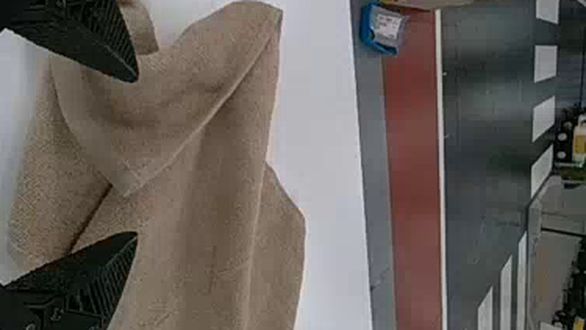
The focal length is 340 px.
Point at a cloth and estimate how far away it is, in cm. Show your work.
Location: (199, 215)
Edges: (28, 146), (284, 193)
Span in pixels = sqrt((284 - 28)**2 + (193 - 146)**2) = 260 px
Physical span ~ 23.8 cm
Distance from the camera = focal length * physical span / span in pixels = 340 * 23.8 / 260 = 31.1 cm
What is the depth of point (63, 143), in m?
0.233
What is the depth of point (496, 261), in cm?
411.6
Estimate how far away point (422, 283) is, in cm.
266.6
